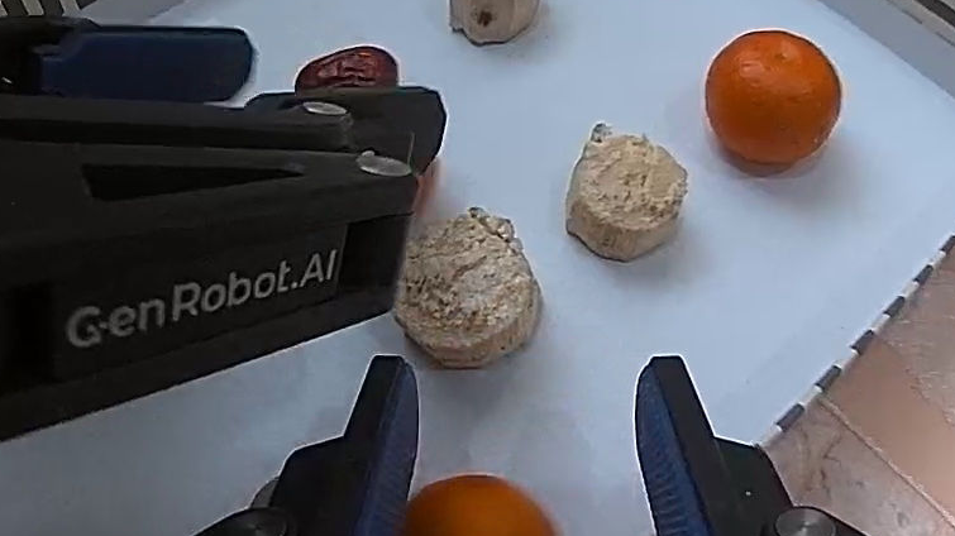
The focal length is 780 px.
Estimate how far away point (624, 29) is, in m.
0.224
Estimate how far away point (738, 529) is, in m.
0.078
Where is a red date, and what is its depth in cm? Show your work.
Pixel: (363, 66)
Opposite edges: (300, 70), (397, 65)
Size in the image = √((397 - 300)² + (70 - 65)²) = 97 px
True size ≈ 2.6 cm
Distance from the camera = focal length · true size / size in the image = 780 · 2.6 / 97 = 20.9 cm
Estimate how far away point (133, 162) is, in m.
0.073
